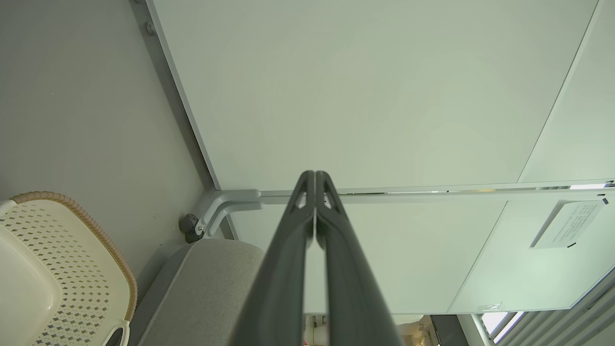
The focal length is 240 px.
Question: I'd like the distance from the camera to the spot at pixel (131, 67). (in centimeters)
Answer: 61.2 centimeters

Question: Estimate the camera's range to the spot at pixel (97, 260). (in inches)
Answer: 15.1 inches

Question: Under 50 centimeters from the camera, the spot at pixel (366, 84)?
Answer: no

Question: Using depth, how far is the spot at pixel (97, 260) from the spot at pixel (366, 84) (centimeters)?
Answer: 72.7 centimeters

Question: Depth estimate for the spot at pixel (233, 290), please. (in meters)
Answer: 0.572 meters

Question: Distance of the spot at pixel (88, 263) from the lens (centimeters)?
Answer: 38.6 centimeters

